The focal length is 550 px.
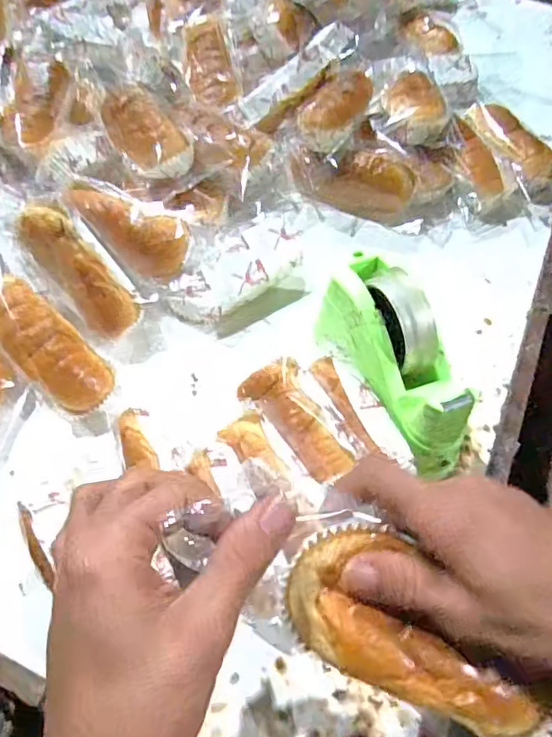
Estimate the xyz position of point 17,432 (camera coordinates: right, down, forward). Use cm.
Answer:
(-23.9, 5.9, 50.8)

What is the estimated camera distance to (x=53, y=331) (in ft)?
1.61

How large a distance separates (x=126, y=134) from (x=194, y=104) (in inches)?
3.60

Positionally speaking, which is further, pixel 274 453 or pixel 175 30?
pixel 175 30

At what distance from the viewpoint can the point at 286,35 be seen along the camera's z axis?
711 millimetres

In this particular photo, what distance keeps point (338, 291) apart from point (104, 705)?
376 mm

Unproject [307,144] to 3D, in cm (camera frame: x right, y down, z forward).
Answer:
(3.6, -25.3, 62.1)

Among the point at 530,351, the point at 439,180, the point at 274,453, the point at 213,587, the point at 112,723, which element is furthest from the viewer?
the point at 439,180

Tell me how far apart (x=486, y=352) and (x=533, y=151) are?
0.29 metres

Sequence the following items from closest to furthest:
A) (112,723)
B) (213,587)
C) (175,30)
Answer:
(112,723) → (213,587) → (175,30)

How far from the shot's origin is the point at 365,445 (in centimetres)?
44.9

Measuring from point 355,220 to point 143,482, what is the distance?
1.614ft

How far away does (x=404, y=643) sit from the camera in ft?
0.81

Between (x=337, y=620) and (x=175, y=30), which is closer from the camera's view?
(x=337, y=620)

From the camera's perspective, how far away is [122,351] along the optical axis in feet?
1.78

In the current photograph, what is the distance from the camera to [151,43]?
30.22 inches

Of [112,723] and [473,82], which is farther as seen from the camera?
[473,82]

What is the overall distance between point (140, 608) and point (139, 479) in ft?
0.22

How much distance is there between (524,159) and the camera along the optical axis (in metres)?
0.67

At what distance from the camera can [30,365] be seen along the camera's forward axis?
0.49 meters

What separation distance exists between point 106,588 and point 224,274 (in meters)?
0.40

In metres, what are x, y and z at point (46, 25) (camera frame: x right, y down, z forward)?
(-0.279, -0.416, 0.669)

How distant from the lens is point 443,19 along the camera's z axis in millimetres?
866
